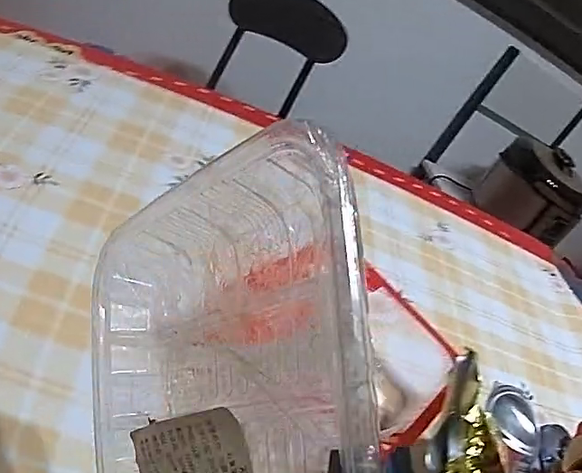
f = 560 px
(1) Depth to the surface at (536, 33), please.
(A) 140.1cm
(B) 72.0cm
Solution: (A) 140.1cm
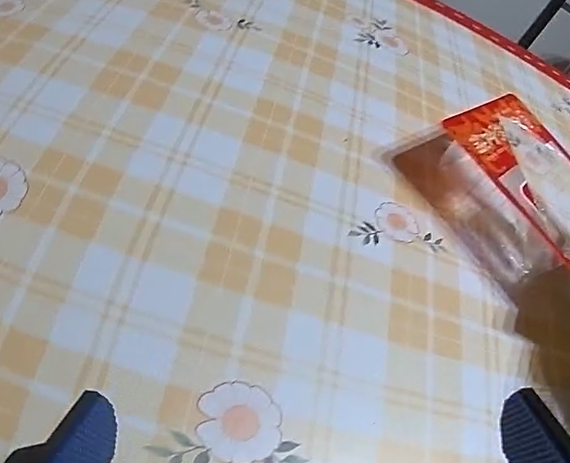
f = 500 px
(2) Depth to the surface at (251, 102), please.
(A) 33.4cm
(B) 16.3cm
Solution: (A) 33.4cm
